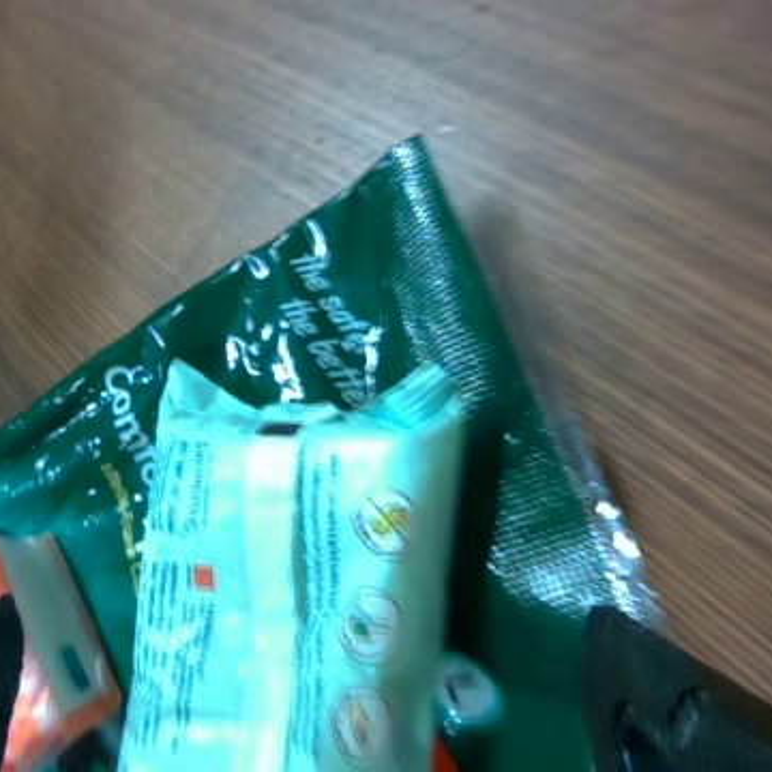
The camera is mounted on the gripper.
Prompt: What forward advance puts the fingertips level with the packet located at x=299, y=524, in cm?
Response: 4

